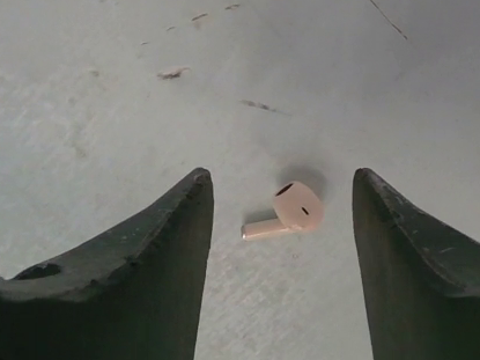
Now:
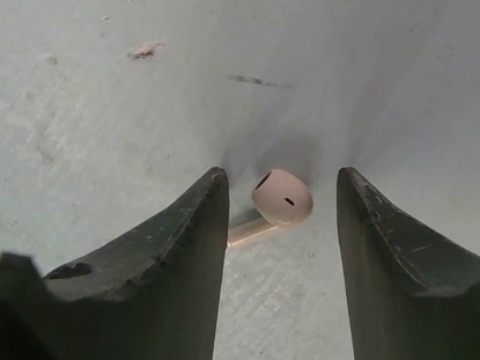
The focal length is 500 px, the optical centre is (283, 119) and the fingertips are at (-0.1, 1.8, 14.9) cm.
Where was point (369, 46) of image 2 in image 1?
[361, 87]
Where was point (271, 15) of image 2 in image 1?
[281, 54]
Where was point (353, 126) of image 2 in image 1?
[341, 152]
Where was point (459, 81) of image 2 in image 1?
[434, 123]
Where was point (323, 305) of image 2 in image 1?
[301, 300]
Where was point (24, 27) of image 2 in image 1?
[75, 44]
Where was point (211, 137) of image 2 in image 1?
[220, 149]
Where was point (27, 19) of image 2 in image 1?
[77, 37]
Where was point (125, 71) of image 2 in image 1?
[154, 87]
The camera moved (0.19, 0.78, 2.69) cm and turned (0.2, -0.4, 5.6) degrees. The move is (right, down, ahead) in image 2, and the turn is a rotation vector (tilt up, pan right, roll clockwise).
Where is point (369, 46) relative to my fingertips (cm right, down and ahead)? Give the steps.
Match in image 1: (361, 87)
Lens distortion: small
Without the rotation = (361, 87) rotated by (-0.2, 0.4, -5.6) degrees = (361, 81)
Parallax in y = 81 - 46 = 35 px
Pixels from centre = 81 - 119 = -38 px
Depth = (focal length * move down - pixels from centre * move ahead) / parallax = (500 * 0.78 - (-38) * 2.69) / 35 = (390 - (-102.22)) / 35 = 492.22 / 35 = 14.1 cm
Right of the camera = (x - centre x) * depth / focal length = (369 - 283) * 14.1 / 500 = 2.4 cm
Down from the camera = (y - centre y) * depth / focal length = (46 - 119) * 14.1 / 500 = -2.1 cm
From the fingertips = (right, down, depth) - fingertips = (2.4, -2.1, 14.1) - (-0.1, 1.8, 14.9) = (2.5, -3.9, -0.8) cm
Between the fingers? no
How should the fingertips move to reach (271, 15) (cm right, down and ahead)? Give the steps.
Match in image 1: (281, 54)
Lens distortion: small
Without the rotation = (281, 54) rotated by (-0.2, 0.4, -5.6) degrees = (278, 56)
Parallax in y = 56 - 15 = 41 px
Pixels from centre = 56 - 119 = -63 px
Depth = (focal length * move down - pixels from centre * move ahead) / parallax = (500 * 0.78 - (-63) * 2.69) / 41 = (390 - (-169.47)) / 41 = 559.47 / 41 = 13.6 cm
Right of the camera = (x - centre x) * depth / focal length = (271 - 283) * 13.6 / 500 = -0.3 cm
Down from the camera = (y - centre y) * depth / focal length = (15 - 119) * 13.6 / 500 = -2.8 cm
From the fingertips = (right, down, depth) - fingertips = (-0.3, -2.8, 13.6) - (-0.1, 1.8, 14.9) = (-0.2, -4.6, -1.3) cm
Between the fingers? no
